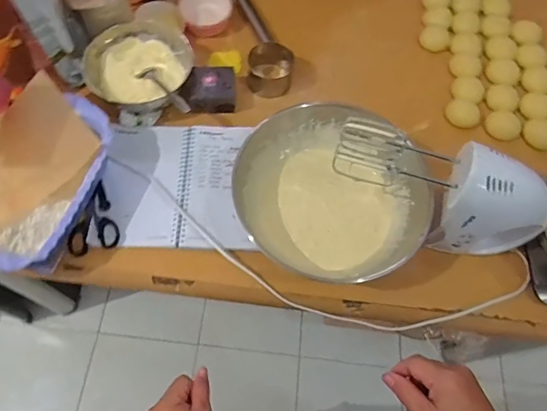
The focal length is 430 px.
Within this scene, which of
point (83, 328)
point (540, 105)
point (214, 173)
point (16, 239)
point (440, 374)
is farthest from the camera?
point (83, 328)

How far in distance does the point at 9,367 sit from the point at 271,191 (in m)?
1.179

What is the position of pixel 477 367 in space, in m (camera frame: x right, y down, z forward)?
(0.617, 0.489, 1.330)

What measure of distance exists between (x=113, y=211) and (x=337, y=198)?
13.30 inches

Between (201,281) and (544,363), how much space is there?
1354mm

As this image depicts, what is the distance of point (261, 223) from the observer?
0.613 meters

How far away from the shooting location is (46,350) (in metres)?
1.381

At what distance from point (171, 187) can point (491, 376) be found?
116.9cm

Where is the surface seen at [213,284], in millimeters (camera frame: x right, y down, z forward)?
(-86, 113, 616)

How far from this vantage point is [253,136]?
621 millimetres

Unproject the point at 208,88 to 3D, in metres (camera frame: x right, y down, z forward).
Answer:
(-0.108, -0.194, 0.708)

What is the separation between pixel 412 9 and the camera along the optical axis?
2.793ft

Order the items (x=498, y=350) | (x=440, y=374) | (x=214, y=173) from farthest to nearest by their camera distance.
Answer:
(x=498, y=350) > (x=214, y=173) > (x=440, y=374)

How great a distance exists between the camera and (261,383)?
50.12 inches

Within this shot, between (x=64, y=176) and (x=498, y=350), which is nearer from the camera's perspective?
(x=64, y=176)

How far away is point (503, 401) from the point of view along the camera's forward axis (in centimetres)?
129.7

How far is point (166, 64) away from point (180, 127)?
4.56 inches

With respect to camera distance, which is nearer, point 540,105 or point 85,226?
point 85,226

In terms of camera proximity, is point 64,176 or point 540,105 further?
point 540,105

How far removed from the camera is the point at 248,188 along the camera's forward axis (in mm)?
614

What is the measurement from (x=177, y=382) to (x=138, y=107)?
42.0cm

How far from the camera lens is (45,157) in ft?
1.991

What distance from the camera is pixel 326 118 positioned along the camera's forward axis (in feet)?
2.152
